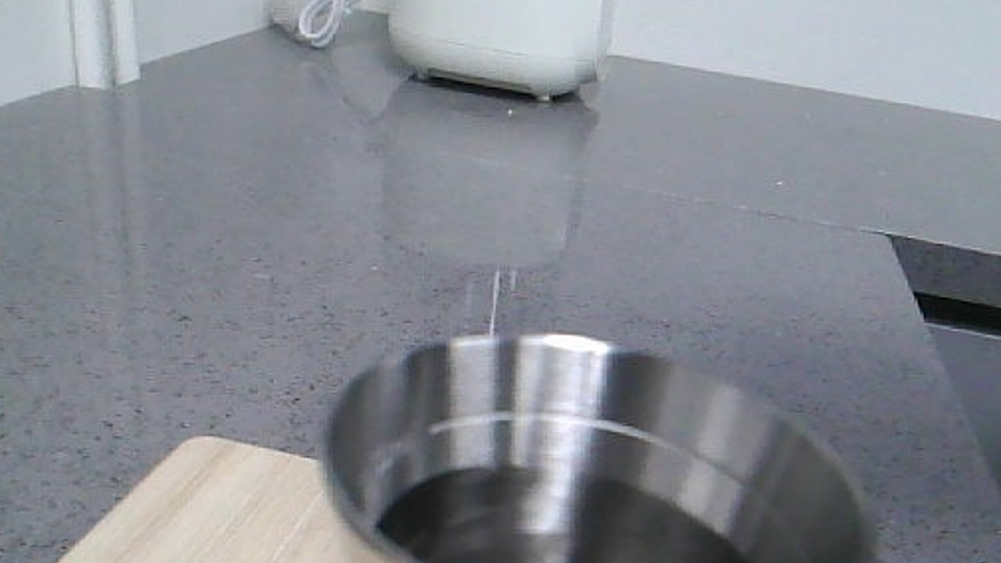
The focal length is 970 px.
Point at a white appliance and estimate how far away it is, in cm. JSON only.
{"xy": [536, 40], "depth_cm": 87.8}
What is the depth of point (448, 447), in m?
0.101
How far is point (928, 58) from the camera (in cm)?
114.5
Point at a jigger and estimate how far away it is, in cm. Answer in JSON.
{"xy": [589, 526], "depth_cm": 10.6}
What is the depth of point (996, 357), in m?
0.743
